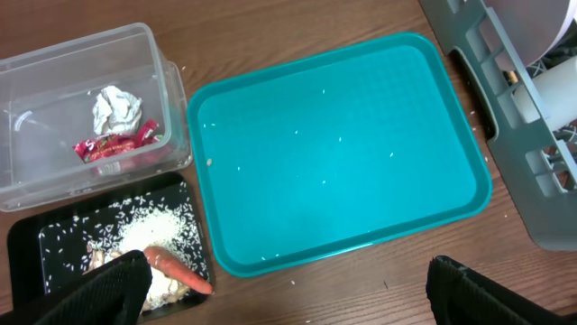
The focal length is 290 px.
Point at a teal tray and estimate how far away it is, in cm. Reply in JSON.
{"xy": [334, 139], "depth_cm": 45.5}
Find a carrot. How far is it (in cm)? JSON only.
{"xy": [160, 260], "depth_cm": 39.9}
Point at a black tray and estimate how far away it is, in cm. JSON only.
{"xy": [42, 272], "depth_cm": 43.6}
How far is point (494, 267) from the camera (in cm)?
40.8
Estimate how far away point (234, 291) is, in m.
0.422
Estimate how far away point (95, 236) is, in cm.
44.5
